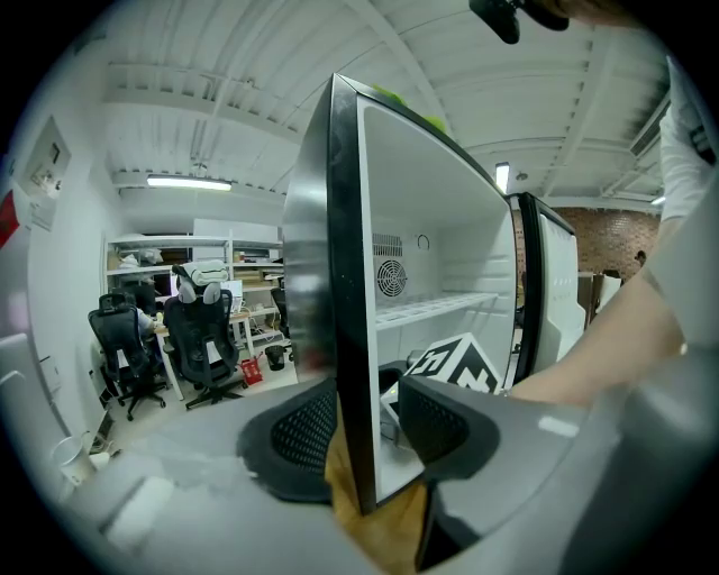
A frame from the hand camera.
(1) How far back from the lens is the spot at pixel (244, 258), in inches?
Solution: 100.8in.
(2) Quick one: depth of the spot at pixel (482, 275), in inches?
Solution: 13.9in.
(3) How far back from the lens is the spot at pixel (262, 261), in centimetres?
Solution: 288.0cm.
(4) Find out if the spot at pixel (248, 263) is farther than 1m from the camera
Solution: Yep.
